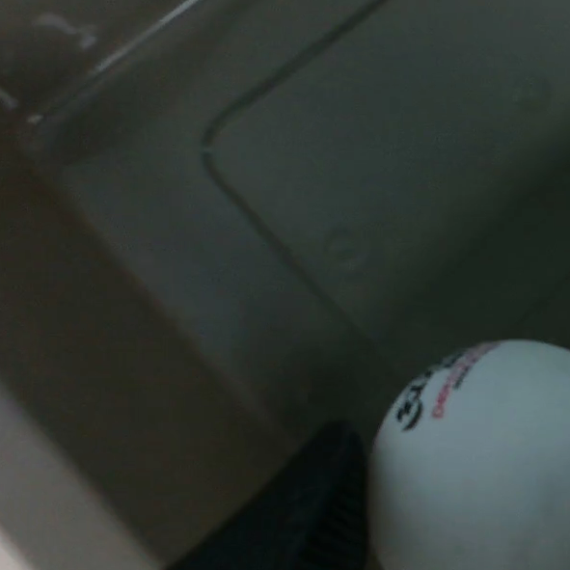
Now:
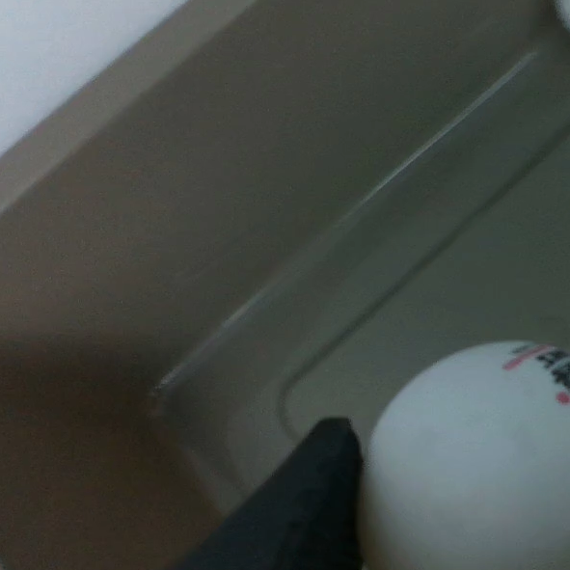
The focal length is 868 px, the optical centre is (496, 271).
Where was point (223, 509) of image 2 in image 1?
[144, 269]
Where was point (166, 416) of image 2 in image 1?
[51, 153]
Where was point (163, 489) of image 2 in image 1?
[63, 242]
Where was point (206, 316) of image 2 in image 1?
[99, 31]
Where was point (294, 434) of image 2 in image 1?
[231, 185]
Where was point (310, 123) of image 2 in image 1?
out of view
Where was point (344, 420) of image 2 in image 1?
on the gripper
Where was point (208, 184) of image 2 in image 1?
out of view
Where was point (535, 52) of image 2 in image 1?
out of view
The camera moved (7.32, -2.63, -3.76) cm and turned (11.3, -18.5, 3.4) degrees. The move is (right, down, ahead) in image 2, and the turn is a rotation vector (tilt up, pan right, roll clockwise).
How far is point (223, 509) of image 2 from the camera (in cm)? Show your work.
Same point in image 1: (144, 269)
Lens distortion: small
With the camera's turn undone = (144, 269) rotated by (-11.3, 18.5, -3.4) degrees = (444, 449)
Parallax in x = 444 - 223 = 221 px
Pixels from centre = 444 - 496 = -52 px
Depth = (focal length · move right - pixels from centre · move ahead) / parallax = (868 · 7.32 - (-52) · (-3.76)) / 221 = (6353.76 - 195.52) / 221 = 6158.24 / 221 = 27.9 cm
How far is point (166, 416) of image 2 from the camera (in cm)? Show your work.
Same point in image 1: (51, 153)
Lens distortion: small
With the camera's turn undone = (51, 153) rotated by (-11.3, 18.5, -3.4) degrees = (365, 345)
Parallax in x = 365 - 166 = 199 px
Pixels from centre = 365 - 496 = -131 px
Depth = (focal length · move right - pixels from centre · move ahead) / parallax = (868 · 7.32 - (-131) · (-3.76)) / 199 = (6353.76 - 492.56) / 199 = 5861.2 / 199 = 29.5 cm
